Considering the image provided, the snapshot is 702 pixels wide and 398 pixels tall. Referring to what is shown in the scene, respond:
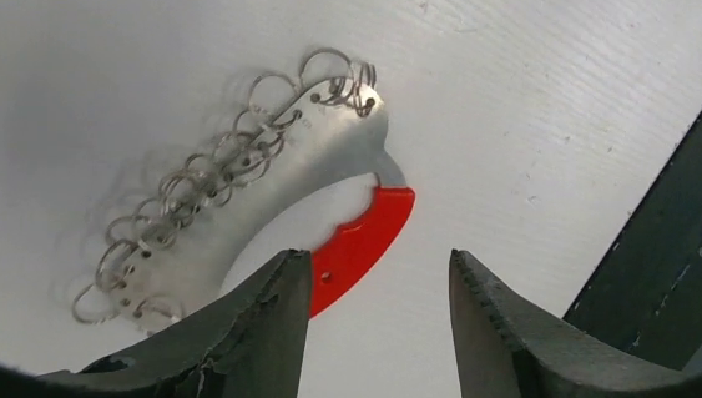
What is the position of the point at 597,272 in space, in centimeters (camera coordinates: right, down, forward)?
(15.0, 4.5, 32.0)

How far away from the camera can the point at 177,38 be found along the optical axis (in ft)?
0.692

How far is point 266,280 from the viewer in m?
0.117

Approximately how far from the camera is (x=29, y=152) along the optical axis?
0.713 feet

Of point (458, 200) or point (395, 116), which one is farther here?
point (458, 200)

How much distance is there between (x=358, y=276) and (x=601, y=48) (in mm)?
164

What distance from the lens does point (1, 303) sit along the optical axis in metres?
0.242

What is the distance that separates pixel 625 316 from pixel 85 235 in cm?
31.6

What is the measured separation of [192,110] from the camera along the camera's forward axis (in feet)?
0.735

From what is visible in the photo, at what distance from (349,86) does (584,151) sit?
133 mm

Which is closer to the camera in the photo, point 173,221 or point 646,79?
point 173,221

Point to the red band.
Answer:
(359, 247)

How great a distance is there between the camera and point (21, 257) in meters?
0.235

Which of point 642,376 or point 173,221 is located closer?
point 642,376

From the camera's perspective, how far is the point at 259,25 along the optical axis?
0.216m

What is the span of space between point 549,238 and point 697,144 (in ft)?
0.331

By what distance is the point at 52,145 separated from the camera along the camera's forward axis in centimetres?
21.8

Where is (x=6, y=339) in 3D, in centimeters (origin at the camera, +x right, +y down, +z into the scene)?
(-15.4, 6.3, 25.0)
